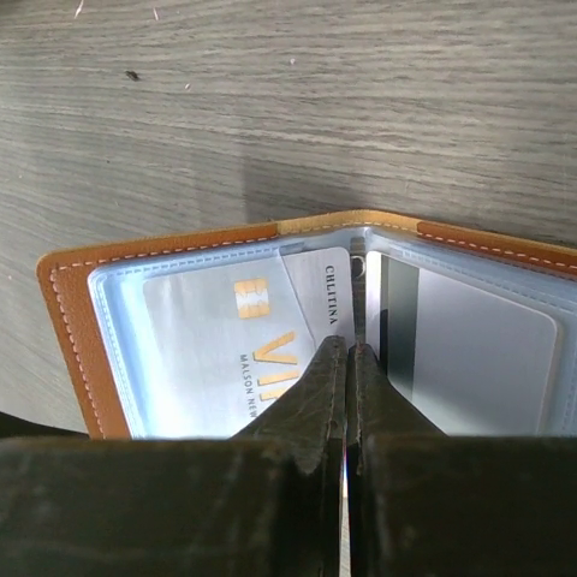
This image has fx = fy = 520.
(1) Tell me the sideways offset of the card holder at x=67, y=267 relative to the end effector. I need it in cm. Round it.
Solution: left 7 cm
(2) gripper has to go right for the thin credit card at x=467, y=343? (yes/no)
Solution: yes
